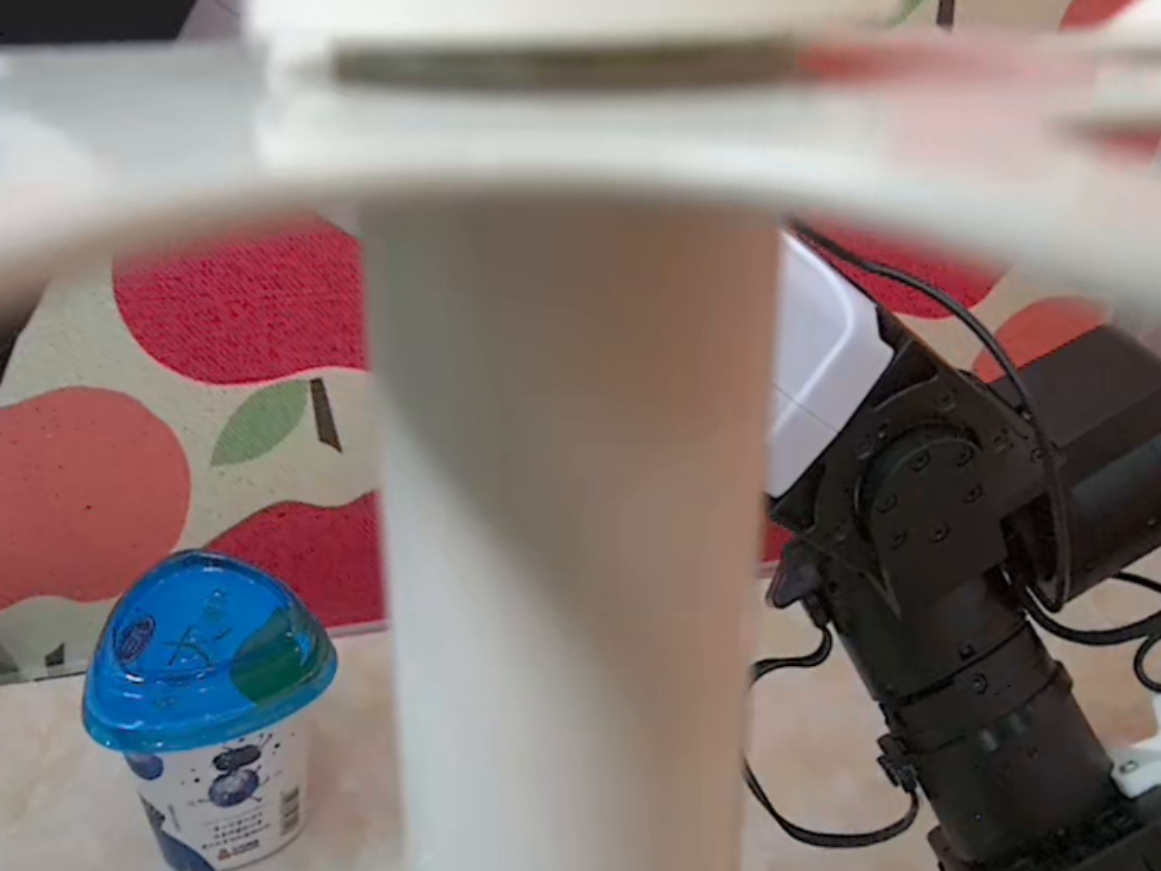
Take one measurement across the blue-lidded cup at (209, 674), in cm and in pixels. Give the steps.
Physical size ≈ 12.7 cm
Opposite edges: (169, 865), (234, 560)
Apparent size = √((234 - 169)² + (865 - 560)²) = 312 px
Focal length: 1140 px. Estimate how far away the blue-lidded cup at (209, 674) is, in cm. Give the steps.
Distance from the camera = focal length × physical size / apparent size = 1140 × 12.7 / 312 = 46.4 cm
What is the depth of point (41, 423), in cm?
59.2
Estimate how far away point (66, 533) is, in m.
0.629
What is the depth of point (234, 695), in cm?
45.0
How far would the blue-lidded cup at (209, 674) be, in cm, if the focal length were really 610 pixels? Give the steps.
Distance from the camera = focal length × physical size / apparent size = 610 × 12.7 / 312 = 24.8 cm
